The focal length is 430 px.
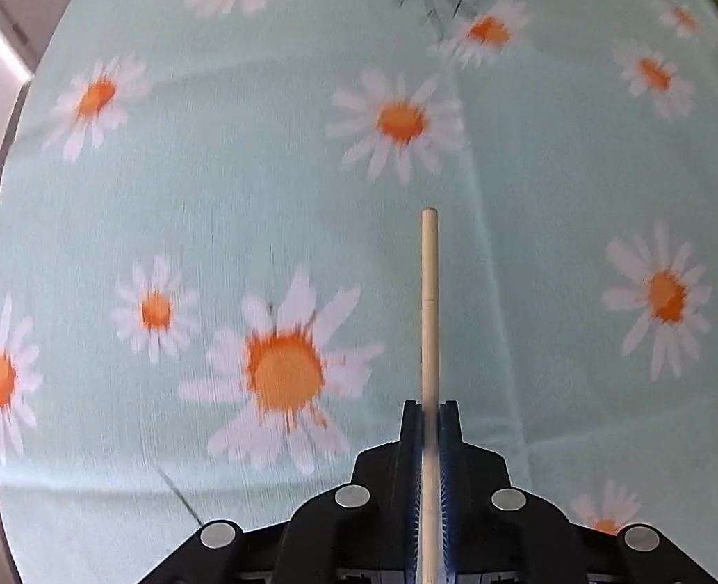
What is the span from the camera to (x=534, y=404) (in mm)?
138

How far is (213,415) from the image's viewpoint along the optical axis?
0.14 m

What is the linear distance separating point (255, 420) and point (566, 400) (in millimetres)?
109

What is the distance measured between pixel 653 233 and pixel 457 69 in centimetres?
11.4

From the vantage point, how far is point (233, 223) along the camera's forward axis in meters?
0.15

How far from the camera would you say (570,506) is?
129 mm

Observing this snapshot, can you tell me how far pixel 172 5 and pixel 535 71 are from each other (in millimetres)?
194

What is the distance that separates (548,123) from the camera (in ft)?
0.54

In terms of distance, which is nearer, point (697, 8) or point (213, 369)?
point (213, 369)

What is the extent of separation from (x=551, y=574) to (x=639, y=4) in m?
0.32

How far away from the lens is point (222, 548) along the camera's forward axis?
65mm

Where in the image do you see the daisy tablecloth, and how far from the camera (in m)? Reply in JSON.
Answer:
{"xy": [222, 177], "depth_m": 0.156}

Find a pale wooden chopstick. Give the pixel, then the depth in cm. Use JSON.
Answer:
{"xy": [429, 301], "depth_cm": 13.1}

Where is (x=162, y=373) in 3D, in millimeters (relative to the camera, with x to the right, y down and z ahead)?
(-70, 27, 139)

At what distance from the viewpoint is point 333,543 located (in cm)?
6.7

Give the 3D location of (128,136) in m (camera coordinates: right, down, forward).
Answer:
(-0.104, -0.067, 0.160)

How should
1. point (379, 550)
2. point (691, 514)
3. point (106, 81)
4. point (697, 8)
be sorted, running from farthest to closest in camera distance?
point (697, 8) > point (106, 81) > point (691, 514) > point (379, 550)

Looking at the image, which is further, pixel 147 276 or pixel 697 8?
pixel 697 8

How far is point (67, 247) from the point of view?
14.9cm
